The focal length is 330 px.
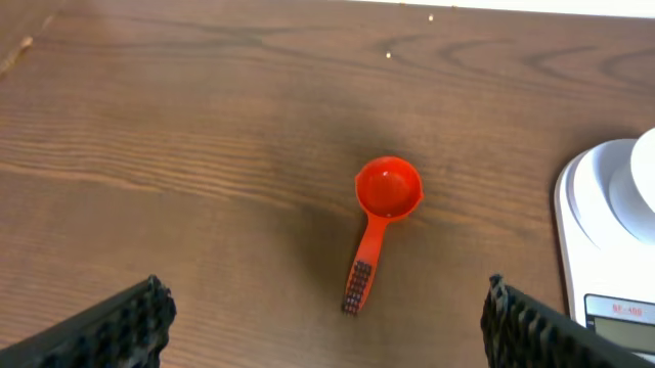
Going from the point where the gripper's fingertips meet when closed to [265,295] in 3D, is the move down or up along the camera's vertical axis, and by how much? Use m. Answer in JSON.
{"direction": "down", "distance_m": 0.073}

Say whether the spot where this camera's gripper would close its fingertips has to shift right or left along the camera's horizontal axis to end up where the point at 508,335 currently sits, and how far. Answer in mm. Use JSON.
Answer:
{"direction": "right", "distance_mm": 48}

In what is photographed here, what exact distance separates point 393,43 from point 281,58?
0.156 m

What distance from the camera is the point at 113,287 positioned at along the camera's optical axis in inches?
12.83

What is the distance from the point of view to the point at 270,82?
1.440 ft

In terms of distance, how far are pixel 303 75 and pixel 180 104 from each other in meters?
0.164

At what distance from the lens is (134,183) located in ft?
1.242

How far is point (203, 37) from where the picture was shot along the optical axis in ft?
1.590

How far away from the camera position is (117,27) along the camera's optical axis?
0.506 meters

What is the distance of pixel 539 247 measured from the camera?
0.325m

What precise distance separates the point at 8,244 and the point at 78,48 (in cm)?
30.0

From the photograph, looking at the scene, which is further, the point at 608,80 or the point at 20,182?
the point at 608,80

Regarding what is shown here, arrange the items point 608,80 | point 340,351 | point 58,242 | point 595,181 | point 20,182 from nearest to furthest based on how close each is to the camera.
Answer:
1. point 340,351
2. point 595,181
3. point 58,242
4. point 20,182
5. point 608,80

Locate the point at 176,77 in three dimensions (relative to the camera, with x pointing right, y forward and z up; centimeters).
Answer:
(-21.0, 45.1, 14.6)

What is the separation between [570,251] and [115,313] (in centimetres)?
35.3

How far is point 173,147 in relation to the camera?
1.307 ft

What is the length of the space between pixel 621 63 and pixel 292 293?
500 millimetres

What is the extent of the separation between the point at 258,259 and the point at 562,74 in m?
0.438

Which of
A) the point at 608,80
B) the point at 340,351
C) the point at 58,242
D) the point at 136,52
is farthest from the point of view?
the point at 136,52

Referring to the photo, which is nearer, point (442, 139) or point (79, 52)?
point (442, 139)

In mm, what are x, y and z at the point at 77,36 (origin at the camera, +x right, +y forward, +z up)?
(-385, 500, 225)

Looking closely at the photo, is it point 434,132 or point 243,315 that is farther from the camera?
point 434,132

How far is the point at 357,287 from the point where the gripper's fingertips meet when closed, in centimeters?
22.0

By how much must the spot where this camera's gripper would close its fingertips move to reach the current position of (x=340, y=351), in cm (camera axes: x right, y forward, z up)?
(1.0, 19.7, -11.4)

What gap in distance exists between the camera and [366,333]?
298 mm

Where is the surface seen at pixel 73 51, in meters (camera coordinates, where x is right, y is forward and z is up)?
(-0.380, 0.485, 0.196)

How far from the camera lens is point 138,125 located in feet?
1.369
